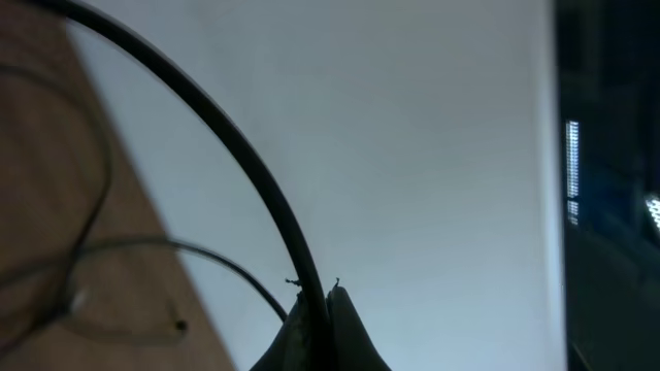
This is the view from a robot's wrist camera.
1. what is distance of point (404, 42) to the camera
The estimated depth of point (404, 42) from the camera is 25.0 cm.
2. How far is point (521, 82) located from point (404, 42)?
Going straight from point (521, 82) to point (404, 42) covers 9.3 cm.
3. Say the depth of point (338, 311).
The camera sees point (338, 311) at a depth of 7.6 cm.
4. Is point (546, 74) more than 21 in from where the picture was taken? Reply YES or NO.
NO.
